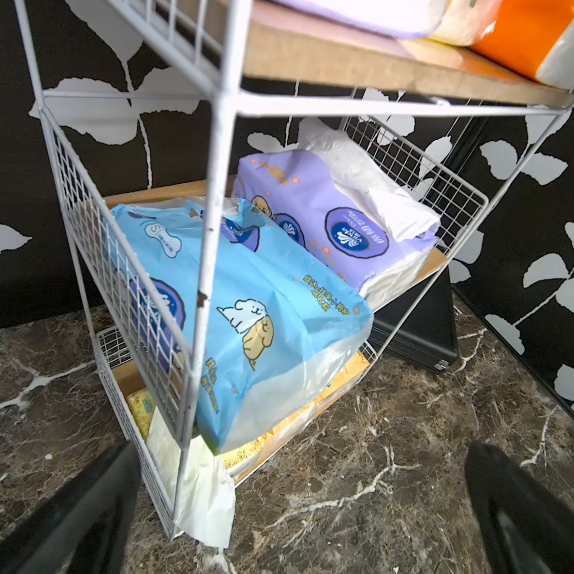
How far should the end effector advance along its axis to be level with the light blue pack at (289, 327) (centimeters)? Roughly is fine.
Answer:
7
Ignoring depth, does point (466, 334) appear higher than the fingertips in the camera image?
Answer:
yes
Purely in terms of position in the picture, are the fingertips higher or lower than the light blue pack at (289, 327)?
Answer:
lower
